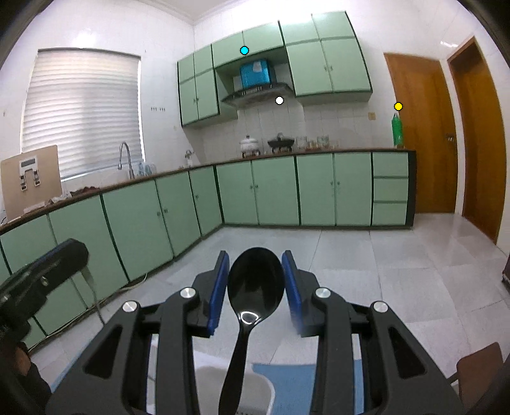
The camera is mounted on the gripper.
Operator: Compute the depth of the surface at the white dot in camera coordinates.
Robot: 210 centimeters
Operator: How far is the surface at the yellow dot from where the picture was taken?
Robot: 153 centimeters
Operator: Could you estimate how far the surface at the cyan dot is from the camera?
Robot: 166 centimeters
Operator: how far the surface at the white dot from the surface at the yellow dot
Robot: 145 centimeters
